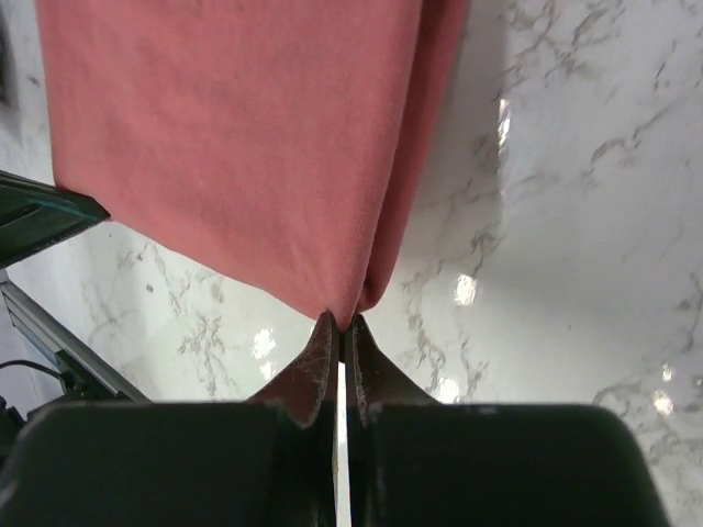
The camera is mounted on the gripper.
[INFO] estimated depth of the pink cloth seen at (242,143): 7.2 in
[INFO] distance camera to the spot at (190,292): 11.6 in
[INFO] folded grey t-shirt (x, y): folded grey t-shirt not found
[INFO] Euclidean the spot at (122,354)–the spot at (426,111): 15.7 in
